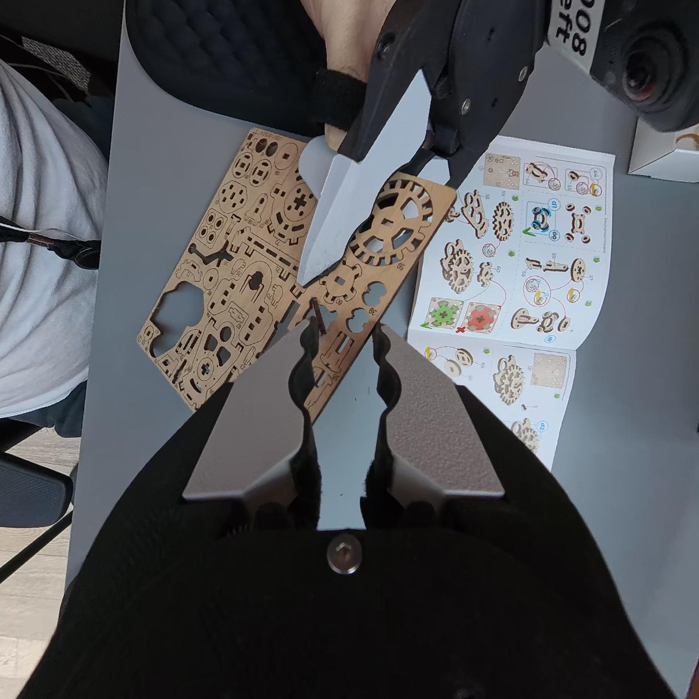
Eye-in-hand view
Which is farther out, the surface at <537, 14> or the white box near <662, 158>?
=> the white box near <662, 158>
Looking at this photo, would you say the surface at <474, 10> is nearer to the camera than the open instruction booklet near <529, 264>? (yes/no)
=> yes
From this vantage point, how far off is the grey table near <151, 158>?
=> 22 cm
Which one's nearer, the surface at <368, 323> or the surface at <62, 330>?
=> the surface at <368, 323>
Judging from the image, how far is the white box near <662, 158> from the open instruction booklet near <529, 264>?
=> 11 cm
